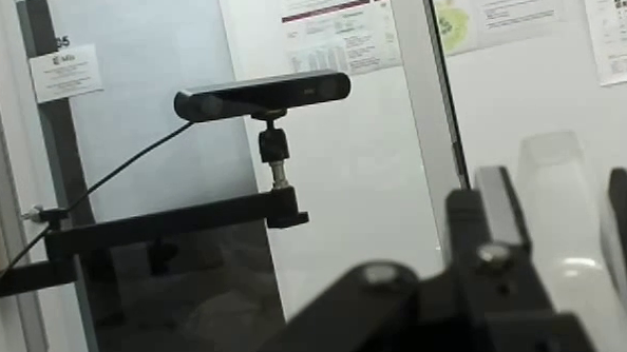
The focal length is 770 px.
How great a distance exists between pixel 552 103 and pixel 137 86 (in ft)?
6.093

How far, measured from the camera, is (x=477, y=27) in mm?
3087

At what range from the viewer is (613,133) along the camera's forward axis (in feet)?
9.811

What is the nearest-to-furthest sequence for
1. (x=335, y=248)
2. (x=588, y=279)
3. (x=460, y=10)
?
(x=588, y=279) < (x=460, y=10) < (x=335, y=248)

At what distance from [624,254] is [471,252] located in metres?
0.047

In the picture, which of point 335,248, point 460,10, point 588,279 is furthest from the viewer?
point 335,248

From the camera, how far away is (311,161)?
3.402m

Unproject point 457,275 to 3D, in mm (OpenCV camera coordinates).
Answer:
(23, 16, 123)

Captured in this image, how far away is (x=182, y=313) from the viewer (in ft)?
12.637

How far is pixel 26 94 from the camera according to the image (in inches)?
148.72

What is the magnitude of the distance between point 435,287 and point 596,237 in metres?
0.043

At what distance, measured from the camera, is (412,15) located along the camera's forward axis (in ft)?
5.060

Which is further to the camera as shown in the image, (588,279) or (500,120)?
(500,120)

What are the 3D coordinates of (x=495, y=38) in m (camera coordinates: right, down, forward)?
(0.741, -0.562, 3.072)

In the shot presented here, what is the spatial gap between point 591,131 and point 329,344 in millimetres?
3121

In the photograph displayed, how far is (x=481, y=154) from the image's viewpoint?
3166 mm

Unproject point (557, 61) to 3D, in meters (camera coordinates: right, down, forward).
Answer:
(0.983, -0.462, 3.010)

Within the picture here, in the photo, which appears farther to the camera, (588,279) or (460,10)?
(460,10)

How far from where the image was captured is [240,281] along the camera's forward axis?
146.80 inches

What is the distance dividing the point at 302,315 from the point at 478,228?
0.045 metres

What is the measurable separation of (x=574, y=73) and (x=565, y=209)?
303.7 centimetres

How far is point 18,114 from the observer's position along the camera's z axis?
379.4cm
